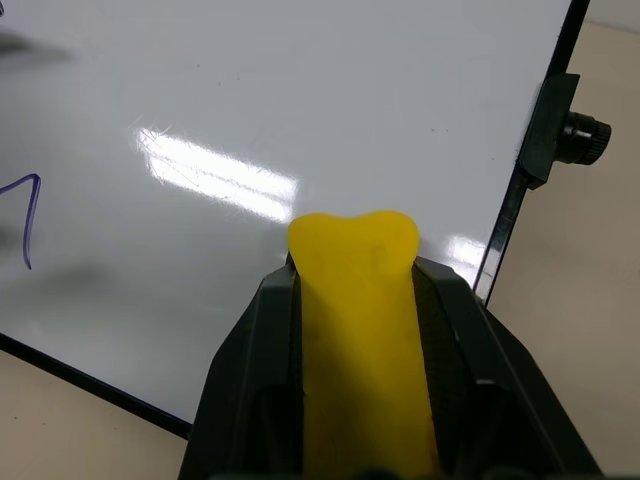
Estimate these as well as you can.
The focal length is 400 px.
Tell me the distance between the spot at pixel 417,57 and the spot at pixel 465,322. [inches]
Just about 3in.
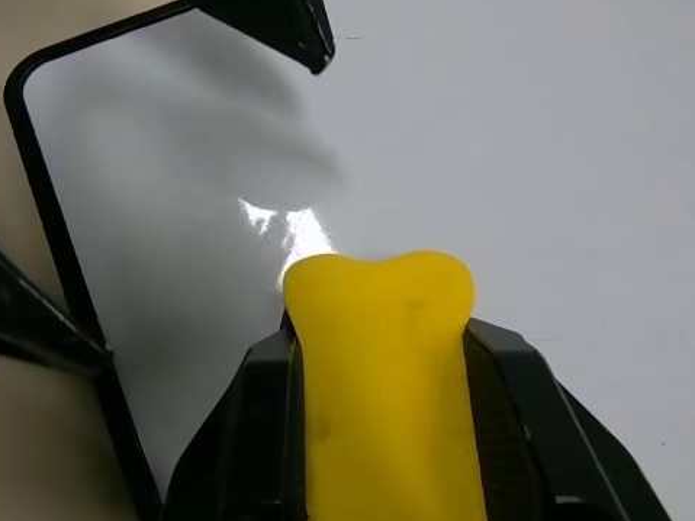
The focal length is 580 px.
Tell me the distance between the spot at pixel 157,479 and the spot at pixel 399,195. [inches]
Just about 3in.
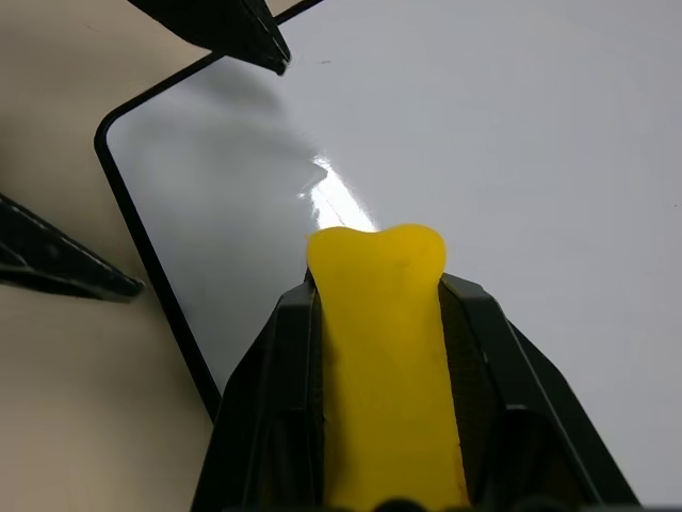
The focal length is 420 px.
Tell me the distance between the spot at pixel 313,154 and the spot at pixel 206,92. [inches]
Just about 2in.
